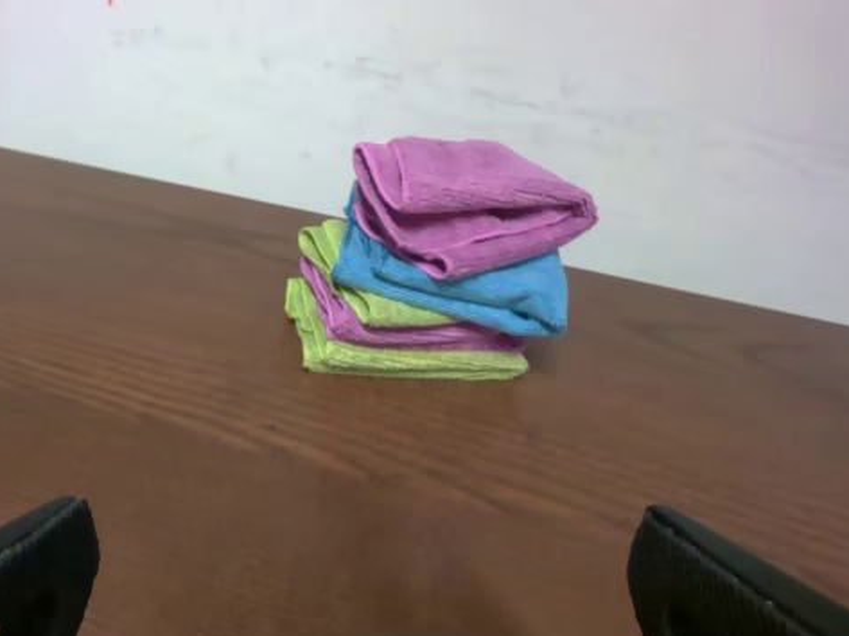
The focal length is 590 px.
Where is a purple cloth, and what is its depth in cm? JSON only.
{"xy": [469, 209], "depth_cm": 36.2}
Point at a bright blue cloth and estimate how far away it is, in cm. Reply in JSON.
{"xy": [512, 299], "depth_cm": 36.8}
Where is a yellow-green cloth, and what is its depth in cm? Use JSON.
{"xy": [329, 356], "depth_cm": 39.0}
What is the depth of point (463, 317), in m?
0.378
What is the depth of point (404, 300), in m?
0.374
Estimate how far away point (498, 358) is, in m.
0.413
